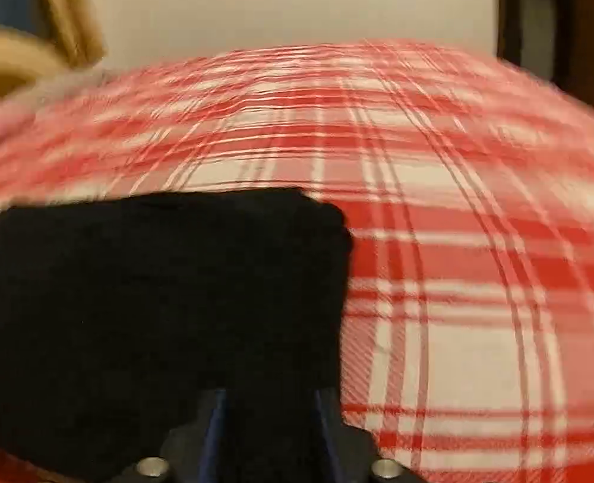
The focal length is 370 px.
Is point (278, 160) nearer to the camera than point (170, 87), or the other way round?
point (278, 160)

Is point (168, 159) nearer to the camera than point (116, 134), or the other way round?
point (168, 159)

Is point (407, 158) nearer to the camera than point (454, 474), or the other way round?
point (454, 474)

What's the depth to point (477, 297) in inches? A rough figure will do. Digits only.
7

